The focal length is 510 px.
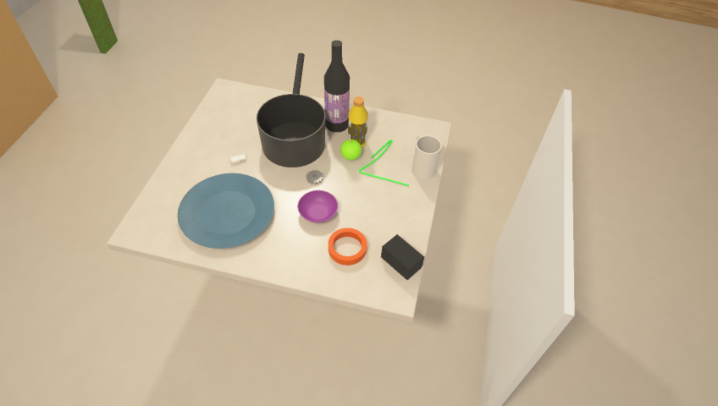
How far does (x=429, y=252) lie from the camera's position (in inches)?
82.71

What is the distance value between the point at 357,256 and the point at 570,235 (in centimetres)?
50.7

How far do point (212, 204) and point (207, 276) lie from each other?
66.8 cm

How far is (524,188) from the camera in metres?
1.766

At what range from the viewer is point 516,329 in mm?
1428

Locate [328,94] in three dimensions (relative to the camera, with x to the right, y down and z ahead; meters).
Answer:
(-0.088, -0.319, 1.509)

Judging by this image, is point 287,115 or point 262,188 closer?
point 262,188

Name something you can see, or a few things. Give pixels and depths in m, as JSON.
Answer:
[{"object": "bottle", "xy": [336, 91], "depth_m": 1.492}, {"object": "pot", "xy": [292, 124], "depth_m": 1.630}, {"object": "plate", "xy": [225, 211], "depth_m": 1.411}, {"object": "gear", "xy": [313, 179], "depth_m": 1.482}]

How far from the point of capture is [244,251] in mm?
1337

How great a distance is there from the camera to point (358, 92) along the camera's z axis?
2.705 metres

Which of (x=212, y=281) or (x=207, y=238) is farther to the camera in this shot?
(x=212, y=281)

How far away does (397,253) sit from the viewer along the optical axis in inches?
50.59

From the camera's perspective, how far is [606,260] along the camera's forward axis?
6.906 feet

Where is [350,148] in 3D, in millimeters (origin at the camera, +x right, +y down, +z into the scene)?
(-26, -160, 1505)

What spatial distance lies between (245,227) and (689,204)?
2.012 meters

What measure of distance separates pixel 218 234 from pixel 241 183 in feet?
0.586

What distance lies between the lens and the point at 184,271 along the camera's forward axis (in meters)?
2.009

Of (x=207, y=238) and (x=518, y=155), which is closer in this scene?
(x=207, y=238)
